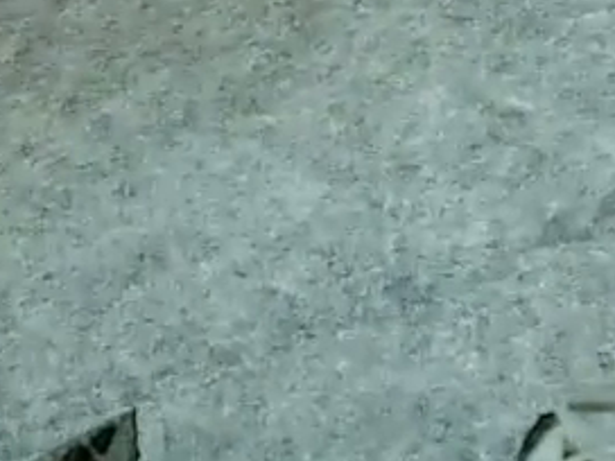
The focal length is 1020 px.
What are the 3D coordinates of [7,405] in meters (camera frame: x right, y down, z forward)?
(-0.064, 0.037, 0.210)

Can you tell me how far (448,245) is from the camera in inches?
8.29

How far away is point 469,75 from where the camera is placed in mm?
234

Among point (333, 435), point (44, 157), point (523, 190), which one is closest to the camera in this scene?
point (333, 435)

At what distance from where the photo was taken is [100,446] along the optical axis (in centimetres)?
12.2

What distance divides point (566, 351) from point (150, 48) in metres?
0.132

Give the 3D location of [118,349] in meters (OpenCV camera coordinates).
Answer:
(-0.040, 0.025, 0.213)

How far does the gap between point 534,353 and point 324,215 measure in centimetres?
5.4

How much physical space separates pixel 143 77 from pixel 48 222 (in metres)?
0.046

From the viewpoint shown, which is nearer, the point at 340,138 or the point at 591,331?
the point at 591,331

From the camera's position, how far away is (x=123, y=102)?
0.834 ft

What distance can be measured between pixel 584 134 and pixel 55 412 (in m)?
0.123

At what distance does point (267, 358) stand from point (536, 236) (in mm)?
58

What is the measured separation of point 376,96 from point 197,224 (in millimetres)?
50

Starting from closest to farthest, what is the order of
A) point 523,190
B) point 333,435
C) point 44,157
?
point 333,435 < point 523,190 < point 44,157

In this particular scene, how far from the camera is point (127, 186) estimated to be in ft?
0.780

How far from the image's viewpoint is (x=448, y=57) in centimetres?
23.9

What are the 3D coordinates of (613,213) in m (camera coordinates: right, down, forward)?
(0.059, -0.003, 0.207)

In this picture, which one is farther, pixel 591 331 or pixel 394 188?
pixel 394 188

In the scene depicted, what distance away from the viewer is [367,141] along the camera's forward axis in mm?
230

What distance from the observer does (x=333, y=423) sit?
193 mm

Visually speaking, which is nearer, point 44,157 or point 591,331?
point 591,331

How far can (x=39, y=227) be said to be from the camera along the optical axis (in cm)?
23.7
